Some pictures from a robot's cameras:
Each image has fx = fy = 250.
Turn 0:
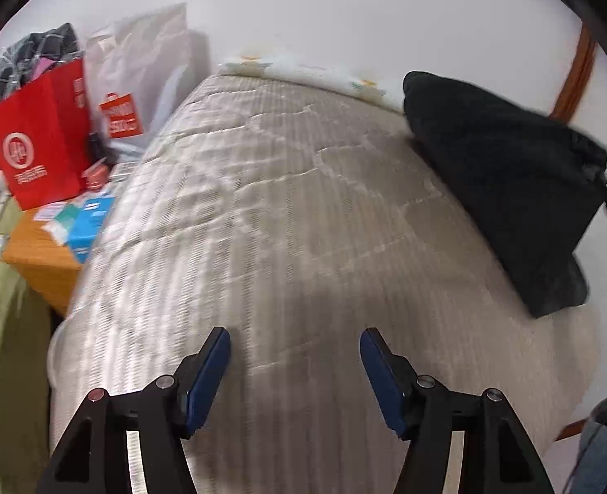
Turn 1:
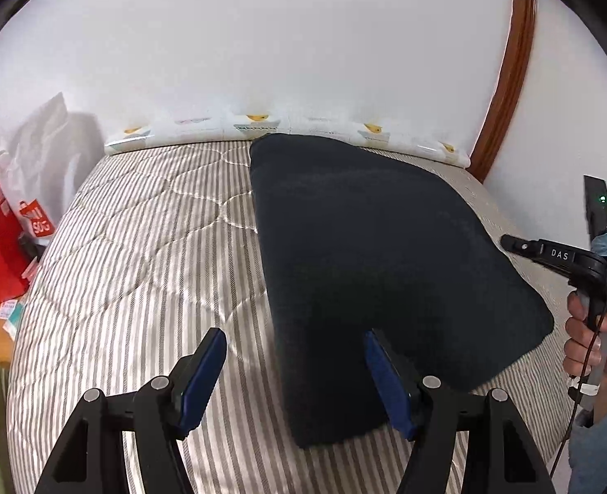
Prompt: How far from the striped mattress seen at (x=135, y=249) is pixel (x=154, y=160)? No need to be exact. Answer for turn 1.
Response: That's roughly 8 inches.

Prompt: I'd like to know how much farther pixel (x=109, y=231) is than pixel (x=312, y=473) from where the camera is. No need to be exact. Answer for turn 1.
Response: 5 inches more distance.

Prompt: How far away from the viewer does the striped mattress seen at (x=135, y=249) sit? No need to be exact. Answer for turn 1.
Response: The depth is 9 inches.

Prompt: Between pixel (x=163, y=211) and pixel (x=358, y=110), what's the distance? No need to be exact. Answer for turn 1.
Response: Straight line: 16 inches.

